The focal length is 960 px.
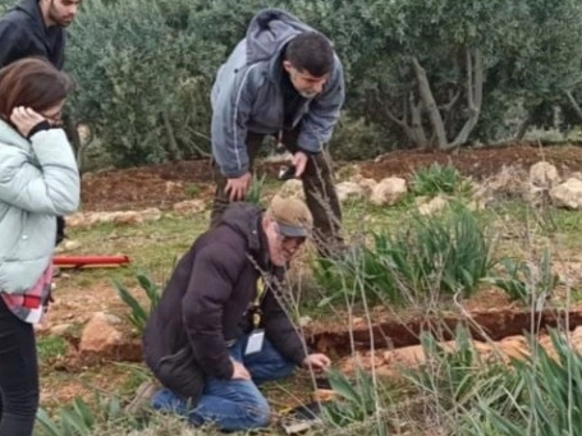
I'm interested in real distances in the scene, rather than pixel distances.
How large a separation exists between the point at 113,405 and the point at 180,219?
4558 millimetres

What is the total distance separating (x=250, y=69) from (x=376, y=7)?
5.38 m

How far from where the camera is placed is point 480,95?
35.6 ft

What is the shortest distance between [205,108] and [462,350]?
316 inches

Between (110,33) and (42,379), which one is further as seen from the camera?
(110,33)

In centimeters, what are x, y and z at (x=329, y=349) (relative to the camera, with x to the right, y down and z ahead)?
(18, 62, 455)

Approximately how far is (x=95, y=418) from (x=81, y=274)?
2.39 metres

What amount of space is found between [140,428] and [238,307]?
610 mm

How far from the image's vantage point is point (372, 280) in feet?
14.8

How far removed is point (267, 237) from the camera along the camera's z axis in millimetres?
3528

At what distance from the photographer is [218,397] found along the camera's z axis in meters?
3.75

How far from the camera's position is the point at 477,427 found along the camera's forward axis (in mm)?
2790

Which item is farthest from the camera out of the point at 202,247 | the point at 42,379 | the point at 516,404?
the point at 42,379

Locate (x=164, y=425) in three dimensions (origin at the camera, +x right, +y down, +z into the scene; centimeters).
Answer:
(-38, 62, 285)

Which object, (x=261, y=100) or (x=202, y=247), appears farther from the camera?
(x=261, y=100)

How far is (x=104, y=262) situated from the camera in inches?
232

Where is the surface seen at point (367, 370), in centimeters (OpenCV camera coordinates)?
(32, 63, 399)

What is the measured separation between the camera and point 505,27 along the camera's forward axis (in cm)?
979

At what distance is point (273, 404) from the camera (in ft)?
13.4

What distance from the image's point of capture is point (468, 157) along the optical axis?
32.4ft

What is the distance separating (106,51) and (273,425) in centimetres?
683

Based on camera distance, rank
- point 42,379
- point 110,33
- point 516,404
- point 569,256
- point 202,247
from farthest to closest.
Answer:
1. point 110,33
2. point 569,256
3. point 42,379
4. point 202,247
5. point 516,404

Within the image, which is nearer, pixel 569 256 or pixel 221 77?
pixel 221 77
